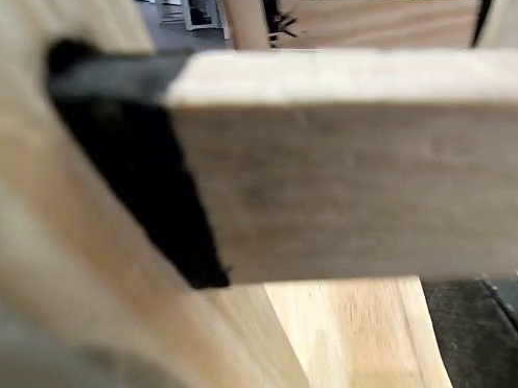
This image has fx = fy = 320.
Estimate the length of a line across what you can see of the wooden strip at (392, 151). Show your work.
Actual size ≈ 3.6 cm
Edges: (391, 52), (395, 275)
Size in pixels = √((395 - 391)² + (275 - 52)²) = 223 px
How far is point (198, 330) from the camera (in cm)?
5.7
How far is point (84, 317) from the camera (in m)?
0.041
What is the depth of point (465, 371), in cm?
7.3
